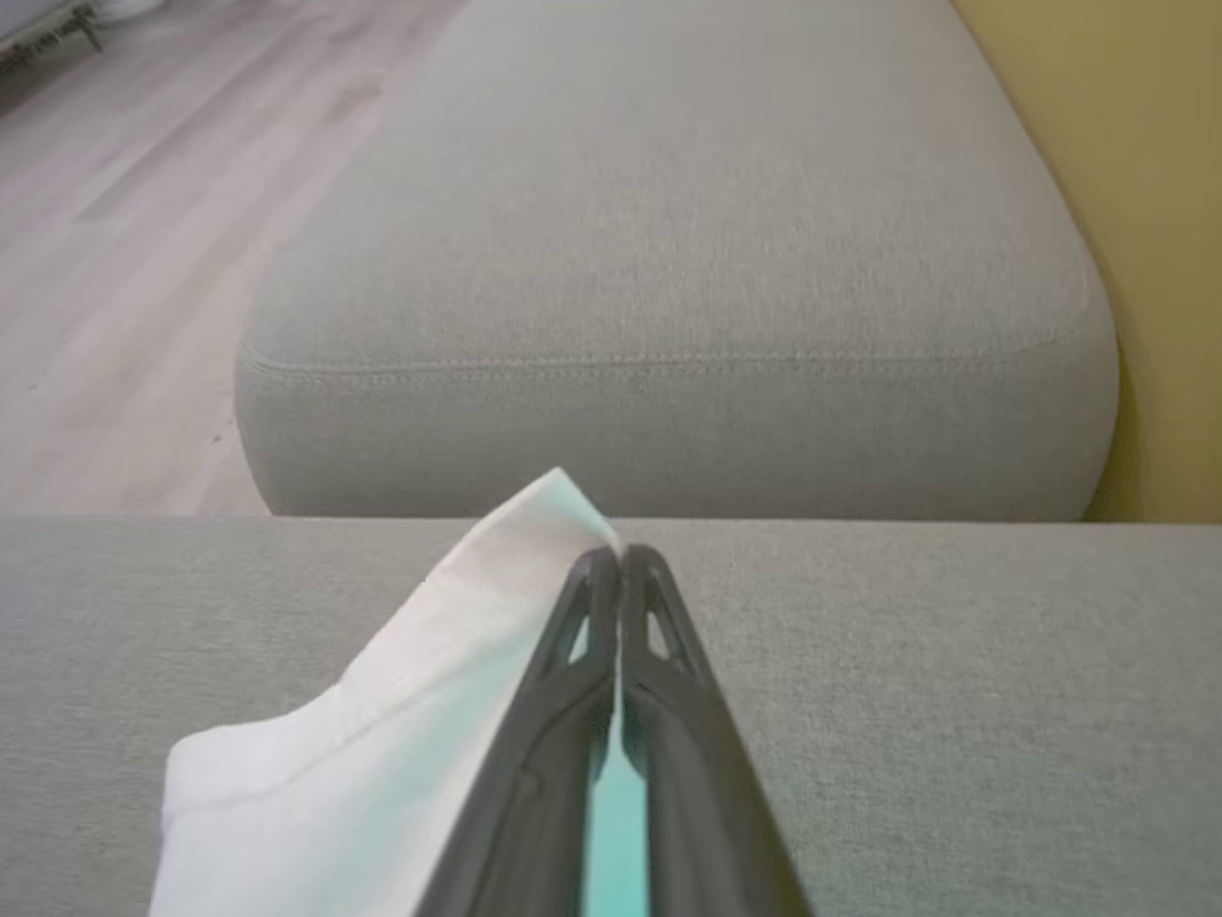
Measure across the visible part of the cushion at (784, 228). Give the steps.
Physical size ≈ 50.8 cm
Opposite edges: (304, 225), (1074, 230)
Size in pixels = √((1074 - 304)² + (230 - 225)²) = 770 px
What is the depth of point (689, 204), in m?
0.446
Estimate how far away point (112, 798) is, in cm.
22.0
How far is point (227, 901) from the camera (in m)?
0.187
